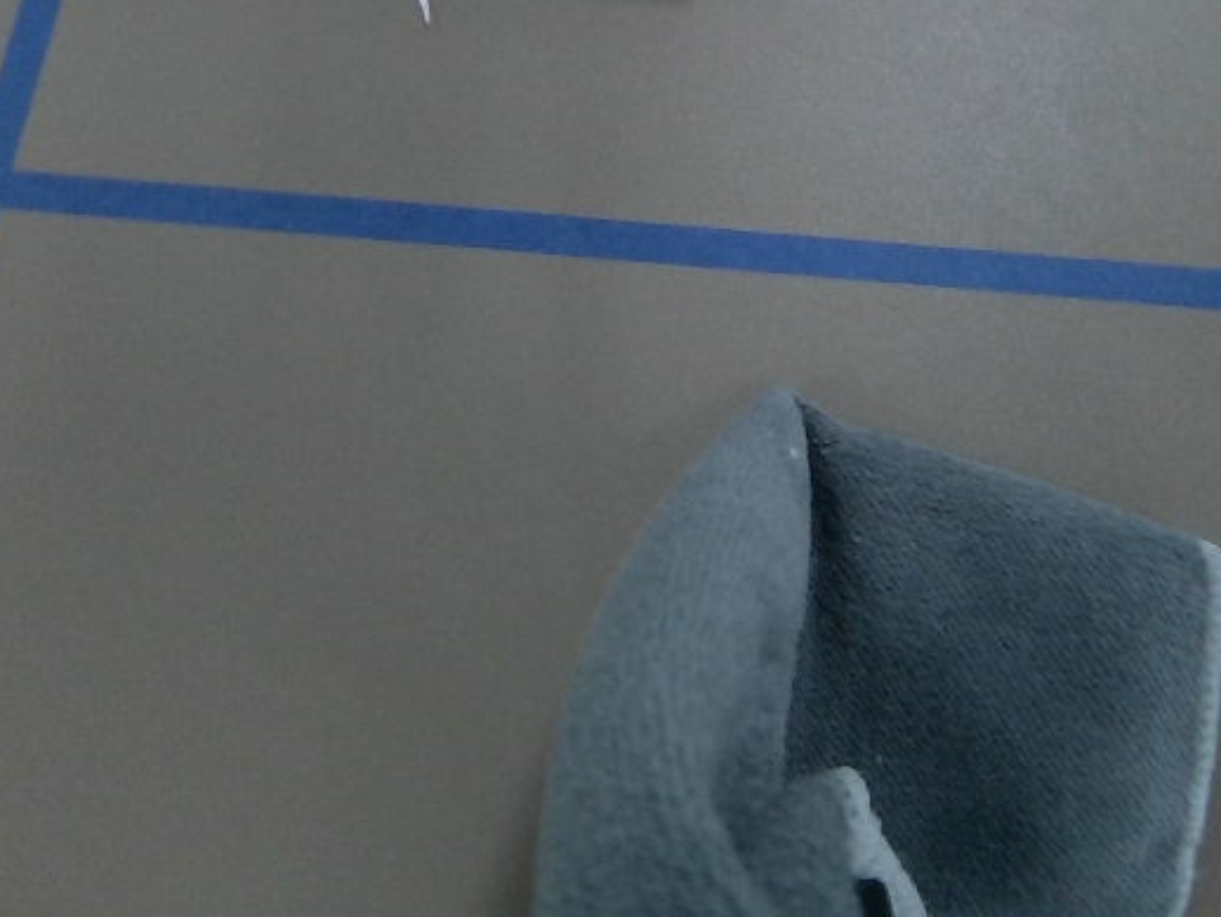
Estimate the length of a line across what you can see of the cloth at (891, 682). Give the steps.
Real size ≈ 12.7 cm
Endpoints: (588, 644), (1215, 723)
Size in the image = √((1215 - 588)² + (723 - 644)²) = 632 px
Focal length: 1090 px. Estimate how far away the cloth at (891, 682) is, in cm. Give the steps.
Distance = focal length × real size / size in the image = 1090 × 12.7 / 632 = 21.9 cm
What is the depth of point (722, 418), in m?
0.243
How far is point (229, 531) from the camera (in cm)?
23.3
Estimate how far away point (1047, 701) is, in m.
0.216
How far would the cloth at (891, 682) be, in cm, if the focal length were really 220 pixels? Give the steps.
Distance = focal length × real size / size in the image = 220 × 12.7 / 632 = 4.4 cm
